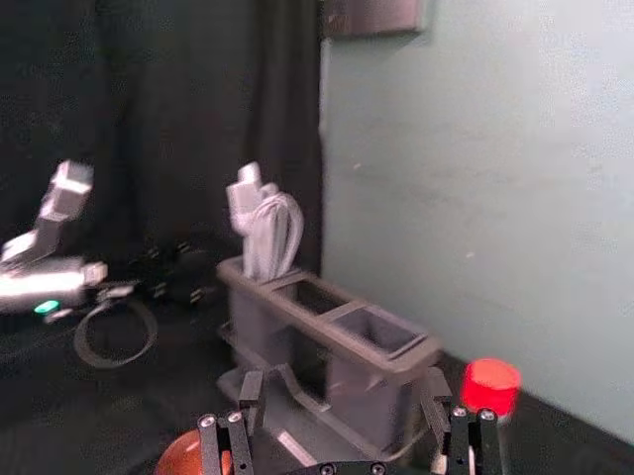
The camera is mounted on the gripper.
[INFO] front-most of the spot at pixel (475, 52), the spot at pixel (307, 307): the spot at pixel (307, 307)
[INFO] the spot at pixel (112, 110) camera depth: 778mm
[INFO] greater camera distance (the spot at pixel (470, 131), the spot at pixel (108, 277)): the spot at pixel (470, 131)
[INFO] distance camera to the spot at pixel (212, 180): 957mm
